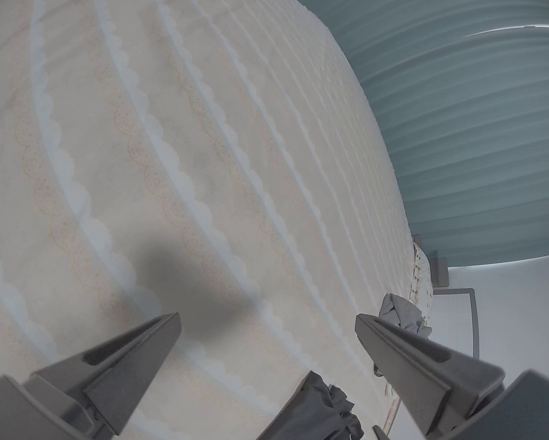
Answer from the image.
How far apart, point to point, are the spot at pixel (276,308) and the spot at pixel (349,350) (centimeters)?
23.9 cm.
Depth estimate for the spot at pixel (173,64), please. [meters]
0.149 m.
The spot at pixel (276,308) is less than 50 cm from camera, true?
Yes.
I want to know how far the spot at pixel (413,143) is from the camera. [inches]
43.8 in.
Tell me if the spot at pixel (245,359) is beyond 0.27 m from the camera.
No.
